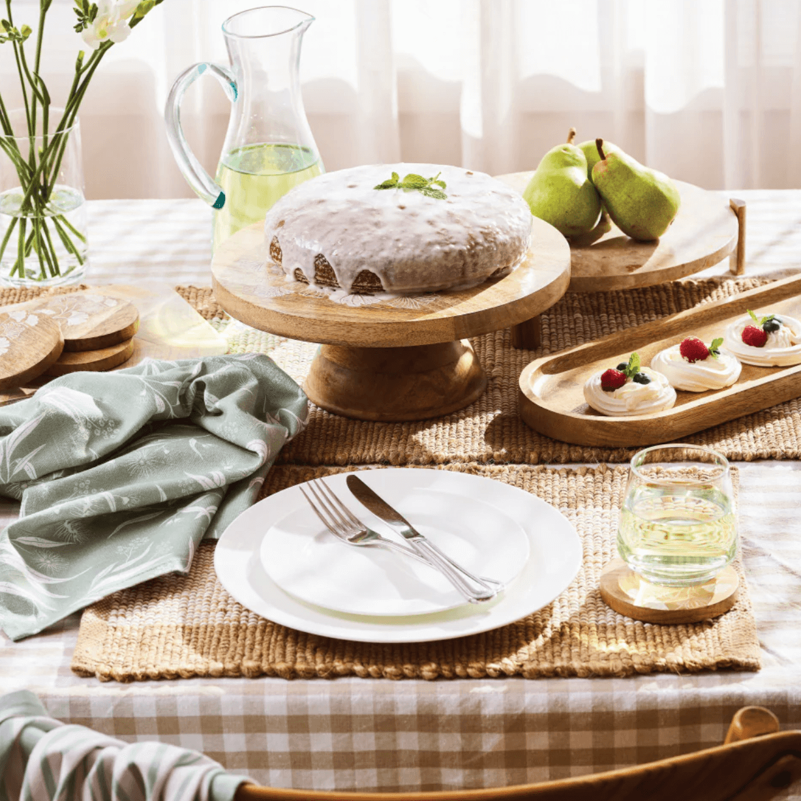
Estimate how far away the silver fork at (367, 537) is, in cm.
213.9
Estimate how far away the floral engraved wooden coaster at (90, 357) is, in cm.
249.2
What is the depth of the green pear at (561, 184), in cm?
261.2
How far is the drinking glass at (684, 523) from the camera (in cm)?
205.9
